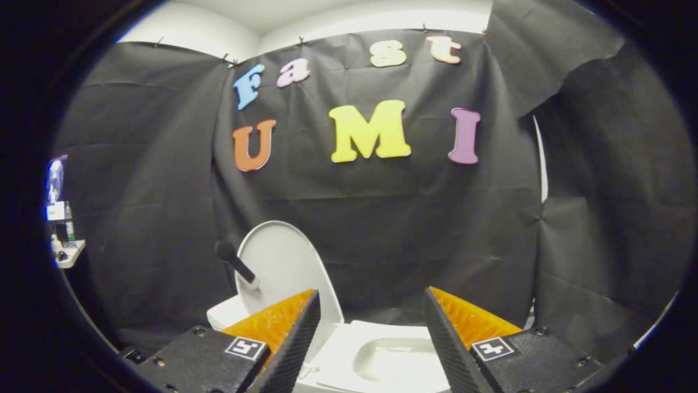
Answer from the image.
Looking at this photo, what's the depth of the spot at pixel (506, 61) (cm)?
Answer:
70.0 centimeters
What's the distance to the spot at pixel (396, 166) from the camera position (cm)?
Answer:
105.3 centimeters
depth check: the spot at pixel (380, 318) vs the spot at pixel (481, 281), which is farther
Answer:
the spot at pixel (380, 318)
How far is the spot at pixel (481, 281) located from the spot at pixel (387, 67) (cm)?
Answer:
145.4 centimeters
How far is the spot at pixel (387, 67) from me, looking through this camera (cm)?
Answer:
104.6 centimeters
